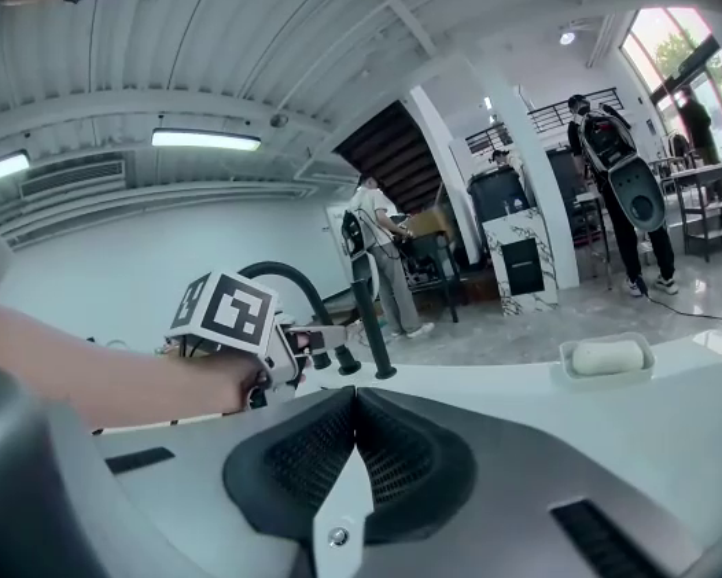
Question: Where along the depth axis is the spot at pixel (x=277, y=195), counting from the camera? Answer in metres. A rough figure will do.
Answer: 5.19 m.

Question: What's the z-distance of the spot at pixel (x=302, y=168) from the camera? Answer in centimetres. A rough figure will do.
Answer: 440 cm.

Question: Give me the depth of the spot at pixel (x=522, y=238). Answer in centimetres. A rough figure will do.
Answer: 195 cm.

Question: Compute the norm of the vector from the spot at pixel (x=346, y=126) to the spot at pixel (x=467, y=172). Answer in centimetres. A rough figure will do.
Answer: 295 cm.

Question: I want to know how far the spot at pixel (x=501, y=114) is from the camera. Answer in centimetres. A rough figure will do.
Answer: 205 cm.

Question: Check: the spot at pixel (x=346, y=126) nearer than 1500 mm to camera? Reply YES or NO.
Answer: NO.

